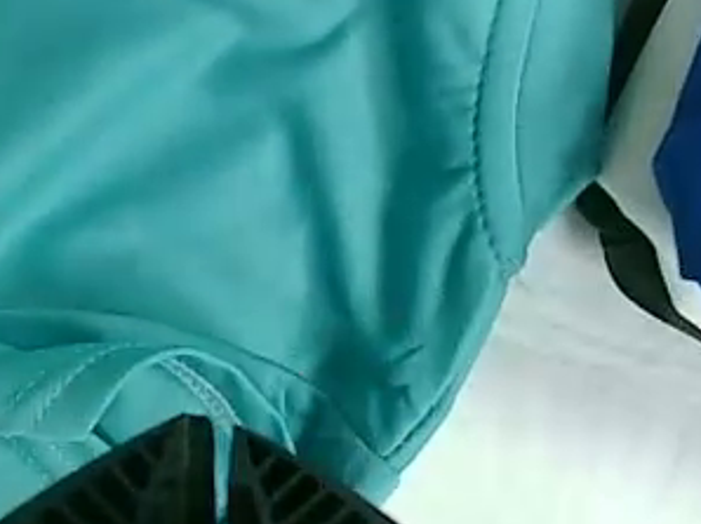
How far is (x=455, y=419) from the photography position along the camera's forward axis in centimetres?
24.9

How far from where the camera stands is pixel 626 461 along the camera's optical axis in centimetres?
25.5

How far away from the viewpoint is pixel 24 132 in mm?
226

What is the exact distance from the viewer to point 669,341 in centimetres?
25.3

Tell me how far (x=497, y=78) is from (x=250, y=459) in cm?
13.2

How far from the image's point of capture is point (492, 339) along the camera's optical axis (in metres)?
0.25

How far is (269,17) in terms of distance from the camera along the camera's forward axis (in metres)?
0.23

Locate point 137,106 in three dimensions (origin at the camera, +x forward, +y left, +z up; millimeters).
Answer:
(230, 46, 34)

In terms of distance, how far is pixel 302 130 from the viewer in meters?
0.24

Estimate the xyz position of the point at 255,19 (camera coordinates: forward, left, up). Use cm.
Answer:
(23.2, 2.1, 5.3)

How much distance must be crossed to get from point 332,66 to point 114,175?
54 mm

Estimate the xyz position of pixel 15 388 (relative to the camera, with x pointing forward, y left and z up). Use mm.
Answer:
(228, 74, -28)

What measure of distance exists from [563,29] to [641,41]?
0.02 metres

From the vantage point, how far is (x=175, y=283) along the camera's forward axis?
0.24 m

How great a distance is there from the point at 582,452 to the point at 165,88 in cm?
12.8

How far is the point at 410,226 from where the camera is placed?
0.782 feet

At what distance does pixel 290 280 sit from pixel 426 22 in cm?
6.4

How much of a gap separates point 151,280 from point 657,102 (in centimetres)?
11.1
